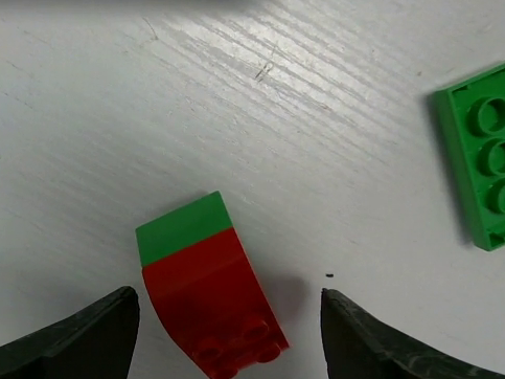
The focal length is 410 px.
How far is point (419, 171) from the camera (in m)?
0.159
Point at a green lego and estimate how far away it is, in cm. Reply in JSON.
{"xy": [492, 118], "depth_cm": 14.9}
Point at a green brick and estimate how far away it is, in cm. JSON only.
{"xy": [188, 225], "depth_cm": 13.8}
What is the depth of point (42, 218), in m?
0.153
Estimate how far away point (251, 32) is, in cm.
14.1
